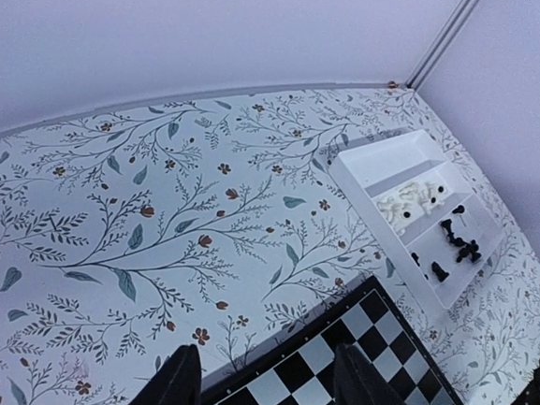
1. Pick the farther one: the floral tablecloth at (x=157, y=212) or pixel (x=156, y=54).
Pixel (x=156, y=54)
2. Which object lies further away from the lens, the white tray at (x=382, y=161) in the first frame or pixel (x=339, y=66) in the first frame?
Pixel (x=339, y=66) in the first frame
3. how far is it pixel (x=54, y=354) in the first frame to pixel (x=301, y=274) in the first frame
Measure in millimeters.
279 mm
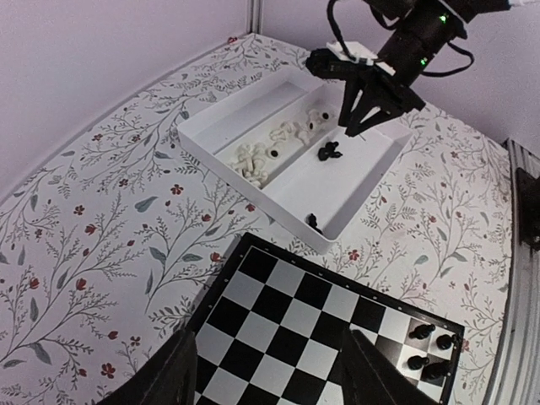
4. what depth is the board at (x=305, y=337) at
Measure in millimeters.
251 mm
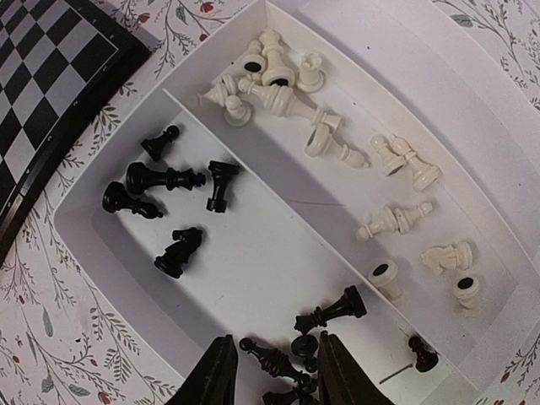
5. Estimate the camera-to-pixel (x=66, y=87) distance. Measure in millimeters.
161 mm
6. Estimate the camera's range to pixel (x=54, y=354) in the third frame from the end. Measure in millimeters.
228 mm
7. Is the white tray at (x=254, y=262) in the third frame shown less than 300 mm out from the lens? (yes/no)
Yes
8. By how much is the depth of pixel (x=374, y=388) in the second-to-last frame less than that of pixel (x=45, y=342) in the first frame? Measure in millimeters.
170 mm
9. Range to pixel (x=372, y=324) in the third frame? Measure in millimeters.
155 mm
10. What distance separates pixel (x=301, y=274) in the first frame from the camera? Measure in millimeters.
360 mm
